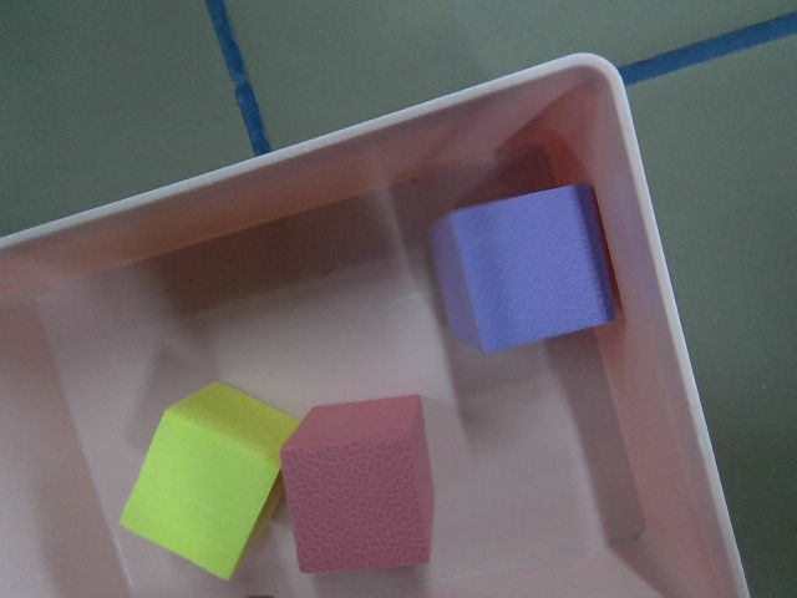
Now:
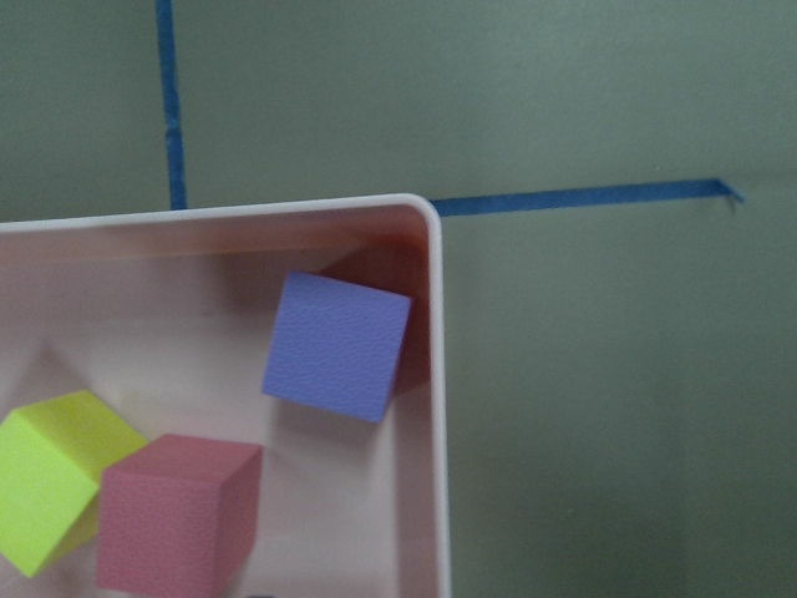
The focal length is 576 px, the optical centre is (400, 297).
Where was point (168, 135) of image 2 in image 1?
[238, 92]
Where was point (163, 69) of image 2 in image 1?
[216, 21]
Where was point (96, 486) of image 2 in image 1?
[276, 468]
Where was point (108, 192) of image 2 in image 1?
[190, 169]
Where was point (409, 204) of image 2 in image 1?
[585, 63]
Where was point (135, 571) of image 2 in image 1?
[339, 546]
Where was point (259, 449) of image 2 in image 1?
[418, 398]
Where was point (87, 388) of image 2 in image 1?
[218, 379]
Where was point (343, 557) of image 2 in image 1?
[529, 489]
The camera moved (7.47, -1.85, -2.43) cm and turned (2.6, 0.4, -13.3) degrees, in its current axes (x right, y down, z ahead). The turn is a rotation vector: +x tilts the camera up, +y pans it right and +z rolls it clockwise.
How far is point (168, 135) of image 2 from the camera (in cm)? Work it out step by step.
Match in image 1: (238, 92)
Lens distortion: small
Without the rotation = (238, 92) rotated by (-2.6, -0.4, 13.3) degrees = (284, 89)
Shift in x = 284 - 168 = 116 px
Pixels from centre = 284 - 400 = -116 px
Depth = (focal length * move right - pixels from centre * move ahead) / shift = (576 * 7.47 - (-116) * (-2.43)) / 116 = (4302.72 - 281.88) / 116 = 4020.84 / 116 = 34.7 cm
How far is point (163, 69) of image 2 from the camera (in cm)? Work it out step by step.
Match in image 1: (216, 21)
Lens distortion: small
Without the rotation = (216, 21) rotated by (-2.6, -0.4, 13.3) degrees = (280, 17)
Shift in x = 280 - 163 = 117 px
Pixels from centre = 280 - 400 = -120 px
Depth = (focal length * move right - pixels from centre * move ahead) / shift = (576 * 7.47 - (-120) * (-2.43)) / 117 = (4302.72 - 291.6) / 117 = 4011.12 / 117 = 34.3 cm
